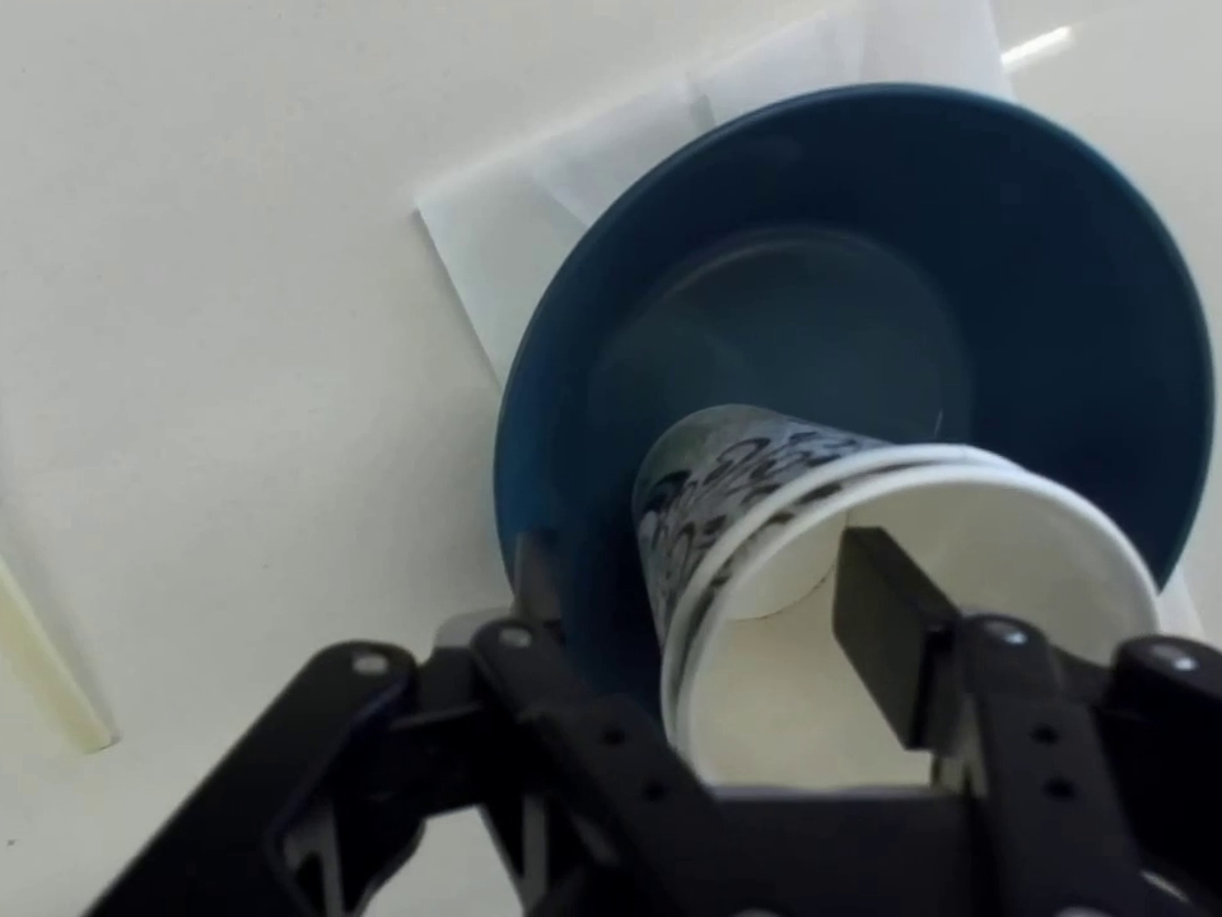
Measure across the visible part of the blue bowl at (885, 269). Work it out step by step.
Physical size: about 16.6 cm
Opposite edges: (496, 462), (1192, 286)
Size in pixels = sqrt((1192 - 496)^2 + (462 - 286)^2) = 718 px
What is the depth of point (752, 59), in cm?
25.7
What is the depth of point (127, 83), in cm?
24.7
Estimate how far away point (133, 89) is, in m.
0.247
